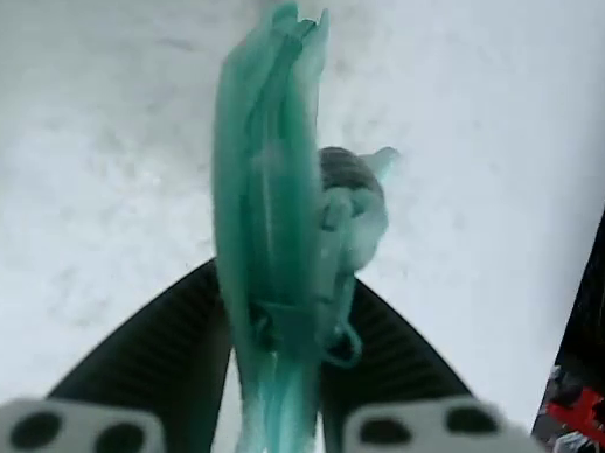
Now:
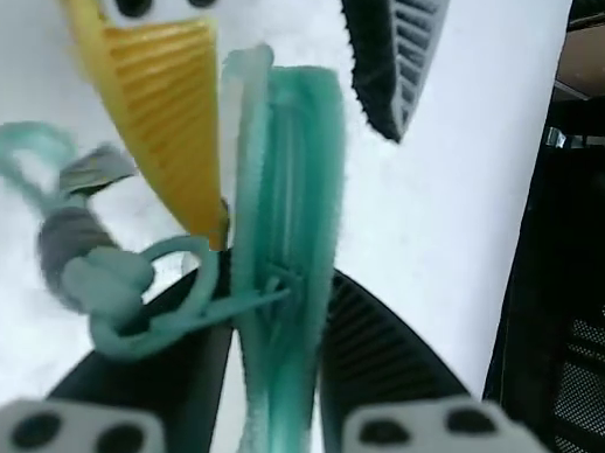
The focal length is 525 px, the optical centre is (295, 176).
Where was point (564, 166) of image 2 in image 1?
out of view
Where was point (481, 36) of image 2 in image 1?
out of view
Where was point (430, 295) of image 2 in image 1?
[597, 187]
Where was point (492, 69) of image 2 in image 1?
out of view
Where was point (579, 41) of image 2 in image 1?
out of view
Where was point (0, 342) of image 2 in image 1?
[67, 225]
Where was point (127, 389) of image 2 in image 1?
on the gripper
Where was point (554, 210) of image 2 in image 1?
out of view
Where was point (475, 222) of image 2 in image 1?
out of view
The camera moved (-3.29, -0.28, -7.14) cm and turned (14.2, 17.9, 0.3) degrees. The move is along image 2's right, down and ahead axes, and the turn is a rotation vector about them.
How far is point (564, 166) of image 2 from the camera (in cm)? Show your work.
In image 1: out of view, so can't triangulate
Depth by eye ≈ 66.0 cm
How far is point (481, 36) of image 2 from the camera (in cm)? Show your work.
In image 1: out of view, so can't triangulate
Depth by eye ≈ 50.2 cm
